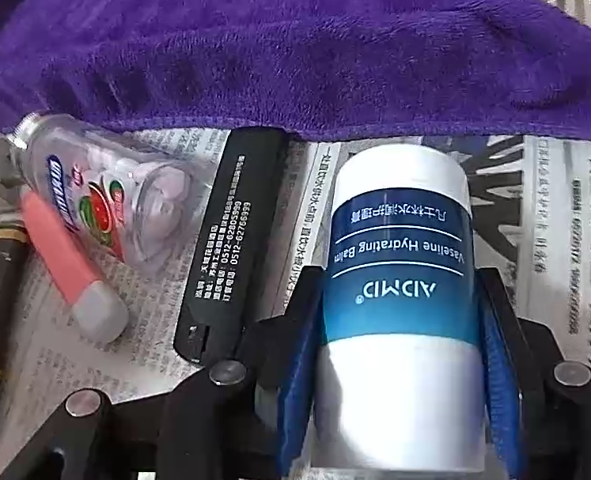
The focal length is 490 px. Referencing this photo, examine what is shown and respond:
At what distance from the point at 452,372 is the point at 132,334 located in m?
0.106

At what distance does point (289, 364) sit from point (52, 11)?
284mm

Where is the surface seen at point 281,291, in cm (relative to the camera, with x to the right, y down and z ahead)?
(-0.4, 1.5, 14.5)

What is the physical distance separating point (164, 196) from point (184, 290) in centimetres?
3.1

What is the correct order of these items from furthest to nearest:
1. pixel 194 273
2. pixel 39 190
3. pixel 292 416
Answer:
pixel 39 190 → pixel 194 273 → pixel 292 416

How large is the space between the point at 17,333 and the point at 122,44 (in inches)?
4.54

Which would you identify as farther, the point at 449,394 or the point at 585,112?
the point at 585,112

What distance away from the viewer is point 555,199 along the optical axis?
12.9 centimetres

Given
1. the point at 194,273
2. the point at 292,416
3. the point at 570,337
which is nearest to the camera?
the point at 292,416

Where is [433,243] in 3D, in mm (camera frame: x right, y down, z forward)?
(29, 1, 99)

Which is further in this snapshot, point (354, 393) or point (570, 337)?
point (570, 337)

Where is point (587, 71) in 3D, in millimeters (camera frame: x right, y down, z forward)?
(85, -48, 117)

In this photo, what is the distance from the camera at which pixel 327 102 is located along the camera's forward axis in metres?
0.151

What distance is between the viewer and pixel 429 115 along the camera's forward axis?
14.7 cm

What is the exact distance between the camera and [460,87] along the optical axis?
135 mm

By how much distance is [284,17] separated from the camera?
7.50 inches

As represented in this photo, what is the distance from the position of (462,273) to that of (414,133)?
2.67 inches

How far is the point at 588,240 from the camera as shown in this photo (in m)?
0.121

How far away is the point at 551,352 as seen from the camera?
80 mm

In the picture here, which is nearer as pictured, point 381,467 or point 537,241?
point 381,467

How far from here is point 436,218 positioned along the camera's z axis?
0.102 meters

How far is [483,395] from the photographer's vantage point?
90 mm

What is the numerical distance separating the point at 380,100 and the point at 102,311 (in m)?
0.111
